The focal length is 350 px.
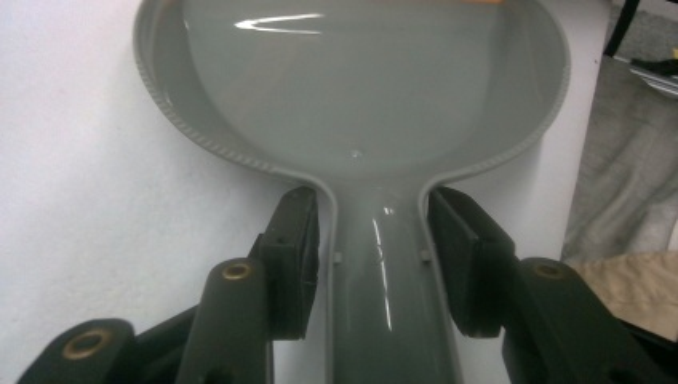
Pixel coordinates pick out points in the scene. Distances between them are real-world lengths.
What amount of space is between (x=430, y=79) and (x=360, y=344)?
0.467 feet

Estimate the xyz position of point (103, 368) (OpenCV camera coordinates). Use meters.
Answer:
(-0.034, 0.025, 0.049)

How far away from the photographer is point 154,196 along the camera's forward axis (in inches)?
5.58

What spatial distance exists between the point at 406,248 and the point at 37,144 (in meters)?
0.160

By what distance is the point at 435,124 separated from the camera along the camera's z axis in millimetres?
164

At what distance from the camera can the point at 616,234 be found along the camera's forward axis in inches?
8.85

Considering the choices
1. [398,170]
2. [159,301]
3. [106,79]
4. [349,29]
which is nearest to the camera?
[159,301]

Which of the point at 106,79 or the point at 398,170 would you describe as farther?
the point at 106,79

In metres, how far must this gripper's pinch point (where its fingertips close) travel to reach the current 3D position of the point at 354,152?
0.045

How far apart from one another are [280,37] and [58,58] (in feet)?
0.354

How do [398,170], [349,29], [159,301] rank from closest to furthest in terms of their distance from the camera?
[159,301], [398,170], [349,29]

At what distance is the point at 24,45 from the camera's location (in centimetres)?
16.9

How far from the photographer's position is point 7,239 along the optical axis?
12.9 cm

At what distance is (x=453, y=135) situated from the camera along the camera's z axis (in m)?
0.160

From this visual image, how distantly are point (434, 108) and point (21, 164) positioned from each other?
0.181 m

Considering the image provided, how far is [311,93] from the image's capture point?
17.2cm

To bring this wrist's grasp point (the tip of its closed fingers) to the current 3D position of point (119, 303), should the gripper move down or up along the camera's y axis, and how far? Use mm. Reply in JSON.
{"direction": "down", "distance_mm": 32}

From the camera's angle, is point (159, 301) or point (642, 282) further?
point (642, 282)

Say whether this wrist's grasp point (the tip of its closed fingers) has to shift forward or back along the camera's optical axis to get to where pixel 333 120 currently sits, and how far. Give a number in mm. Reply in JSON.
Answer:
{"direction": "forward", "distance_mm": 50}

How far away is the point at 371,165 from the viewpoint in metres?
0.145

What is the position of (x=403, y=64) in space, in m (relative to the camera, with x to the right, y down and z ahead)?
(0.034, -0.067, 0.181)

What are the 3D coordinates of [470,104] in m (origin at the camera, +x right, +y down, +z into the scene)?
(0.064, -0.043, 0.169)

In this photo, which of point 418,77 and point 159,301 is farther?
point 418,77

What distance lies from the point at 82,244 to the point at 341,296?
0.109 meters

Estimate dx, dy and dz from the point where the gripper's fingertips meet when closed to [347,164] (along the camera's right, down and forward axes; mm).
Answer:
(-6, -19, 32)

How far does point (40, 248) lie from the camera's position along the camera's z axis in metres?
0.129

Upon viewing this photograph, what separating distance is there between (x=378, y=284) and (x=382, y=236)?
1.2 centimetres
